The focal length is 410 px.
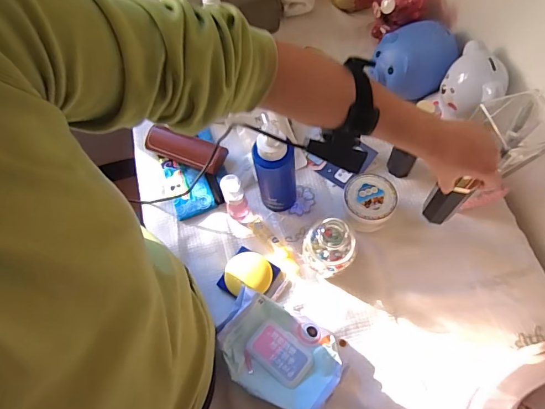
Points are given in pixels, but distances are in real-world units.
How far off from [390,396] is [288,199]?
0.349 m

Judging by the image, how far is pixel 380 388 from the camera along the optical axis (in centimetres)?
60.8

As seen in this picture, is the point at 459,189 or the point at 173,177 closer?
the point at 459,189

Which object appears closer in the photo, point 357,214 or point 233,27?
point 233,27

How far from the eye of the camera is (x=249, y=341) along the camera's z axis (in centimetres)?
62.1

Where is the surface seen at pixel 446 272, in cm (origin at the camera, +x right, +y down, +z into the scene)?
(29.1, 11.3, 68.1)

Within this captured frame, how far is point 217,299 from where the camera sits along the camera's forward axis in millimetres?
674

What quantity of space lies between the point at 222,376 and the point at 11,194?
51.1 centimetres

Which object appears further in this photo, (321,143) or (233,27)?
(321,143)

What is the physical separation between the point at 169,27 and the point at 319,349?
1.647ft

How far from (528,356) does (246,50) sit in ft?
1.576

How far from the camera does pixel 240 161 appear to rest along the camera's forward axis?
0.774m

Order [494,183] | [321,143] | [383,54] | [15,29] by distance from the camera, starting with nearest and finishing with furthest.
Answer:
[15,29], [321,143], [494,183], [383,54]

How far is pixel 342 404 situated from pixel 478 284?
0.295 metres

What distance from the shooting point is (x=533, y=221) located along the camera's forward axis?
69.9 centimetres

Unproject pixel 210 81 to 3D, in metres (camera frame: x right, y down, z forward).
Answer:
(-0.049, -0.097, 0.320)

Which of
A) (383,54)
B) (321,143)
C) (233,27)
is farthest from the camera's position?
(383,54)

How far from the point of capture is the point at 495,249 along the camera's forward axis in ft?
2.296

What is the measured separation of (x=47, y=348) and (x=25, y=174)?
100mm

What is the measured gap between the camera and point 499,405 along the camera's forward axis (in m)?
0.496

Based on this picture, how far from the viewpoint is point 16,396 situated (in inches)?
8.26

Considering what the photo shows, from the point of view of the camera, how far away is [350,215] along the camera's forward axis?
0.667m

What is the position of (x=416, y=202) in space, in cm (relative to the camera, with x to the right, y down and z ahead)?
(25.9, -0.3, 73.0)
